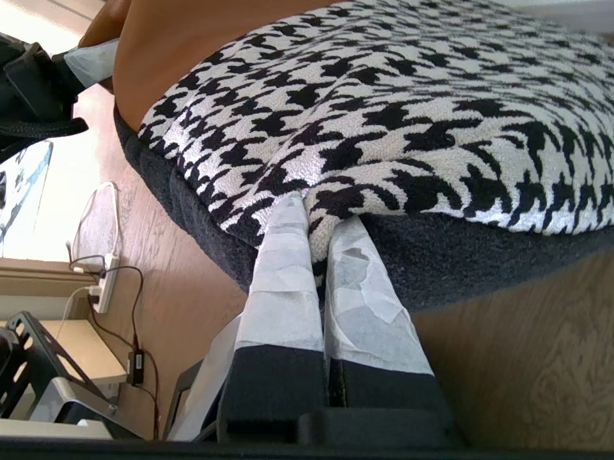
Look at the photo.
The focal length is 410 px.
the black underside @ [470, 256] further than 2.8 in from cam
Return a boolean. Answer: True
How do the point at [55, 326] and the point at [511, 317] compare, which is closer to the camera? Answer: The point at [511, 317]
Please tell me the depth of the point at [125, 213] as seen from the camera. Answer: Approximately 56.7 in
